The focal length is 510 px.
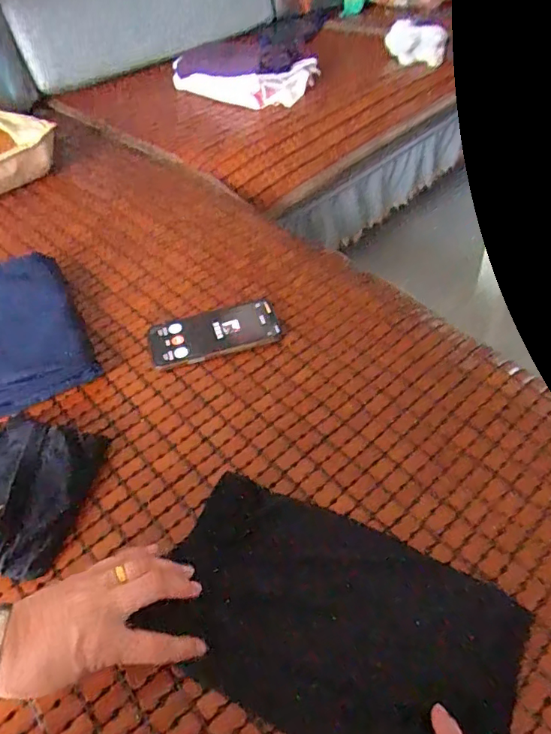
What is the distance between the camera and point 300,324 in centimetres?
65.4

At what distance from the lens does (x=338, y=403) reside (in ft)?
1.859

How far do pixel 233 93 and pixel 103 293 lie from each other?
0.742m

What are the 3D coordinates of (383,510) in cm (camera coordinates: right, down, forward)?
(10.1, 13.4, 47.8)

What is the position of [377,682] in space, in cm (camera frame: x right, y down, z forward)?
(7.7, 23.7, 38.4)

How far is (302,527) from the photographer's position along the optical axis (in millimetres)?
466

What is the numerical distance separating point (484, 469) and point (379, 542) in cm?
13.5

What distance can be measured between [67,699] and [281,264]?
56.4 centimetres

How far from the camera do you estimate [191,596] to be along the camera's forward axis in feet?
1.327

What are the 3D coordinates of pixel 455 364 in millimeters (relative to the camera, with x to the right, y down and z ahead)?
(209, -3, 597)

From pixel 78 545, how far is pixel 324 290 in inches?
17.01

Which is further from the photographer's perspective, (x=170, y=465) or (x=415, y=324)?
(x=415, y=324)

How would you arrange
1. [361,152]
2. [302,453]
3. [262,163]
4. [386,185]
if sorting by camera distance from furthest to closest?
1. [386,185]
2. [361,152]
3. [262,163]
4. [302,453]

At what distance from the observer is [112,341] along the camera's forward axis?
0.650m

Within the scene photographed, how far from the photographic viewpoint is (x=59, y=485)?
1.610 ft

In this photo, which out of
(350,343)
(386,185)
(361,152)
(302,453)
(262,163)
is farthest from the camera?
(386,185)

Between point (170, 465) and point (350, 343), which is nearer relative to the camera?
point (170, 465)

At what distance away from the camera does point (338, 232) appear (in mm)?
1279

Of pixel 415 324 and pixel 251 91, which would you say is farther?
pixel 251 91

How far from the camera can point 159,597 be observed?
38.6cm

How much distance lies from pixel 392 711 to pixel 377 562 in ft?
0.353

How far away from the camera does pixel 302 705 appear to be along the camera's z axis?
38.0 centimetres

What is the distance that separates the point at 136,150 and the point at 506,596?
100.5 cm
